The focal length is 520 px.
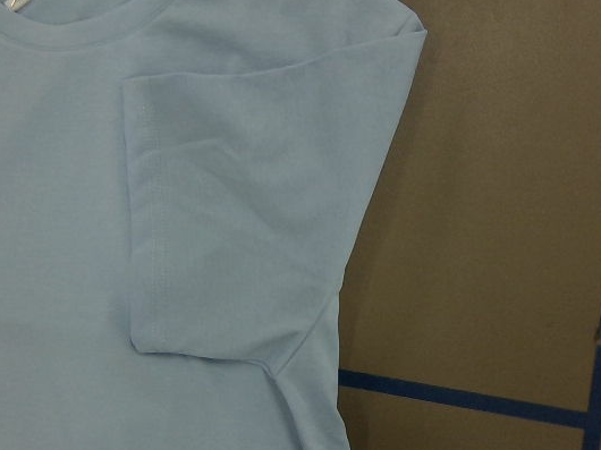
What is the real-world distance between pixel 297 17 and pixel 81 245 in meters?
0.202

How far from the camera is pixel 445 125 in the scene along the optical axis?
32.5 centimetres

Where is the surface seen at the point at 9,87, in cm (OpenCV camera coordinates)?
(-19.4, -9.2, 35.1)

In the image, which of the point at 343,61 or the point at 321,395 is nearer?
the point at 321,395

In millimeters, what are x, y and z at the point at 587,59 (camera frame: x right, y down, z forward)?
(177, -102, 319)

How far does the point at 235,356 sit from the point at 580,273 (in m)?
0.214

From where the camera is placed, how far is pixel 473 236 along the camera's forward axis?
319 mm

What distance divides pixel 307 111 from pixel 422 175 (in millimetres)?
83

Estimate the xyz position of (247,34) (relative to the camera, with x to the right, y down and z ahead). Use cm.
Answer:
(-3.4, -12.4, 34.0)

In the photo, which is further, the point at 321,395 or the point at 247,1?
the point at 247,1

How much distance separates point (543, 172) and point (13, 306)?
344mm

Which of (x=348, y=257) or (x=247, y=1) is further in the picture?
(x=247, y=1)

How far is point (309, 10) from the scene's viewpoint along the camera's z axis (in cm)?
33.7

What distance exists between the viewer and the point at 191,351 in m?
0.324

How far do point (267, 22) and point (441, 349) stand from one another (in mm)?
234

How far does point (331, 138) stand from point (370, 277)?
0.090 meters

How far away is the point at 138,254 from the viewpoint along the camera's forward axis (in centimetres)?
33.2

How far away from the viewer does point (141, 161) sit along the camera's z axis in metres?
0.340

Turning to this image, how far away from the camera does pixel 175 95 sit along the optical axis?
0.341 metres

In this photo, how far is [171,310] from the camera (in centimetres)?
32.6

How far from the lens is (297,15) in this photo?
0.338 metres
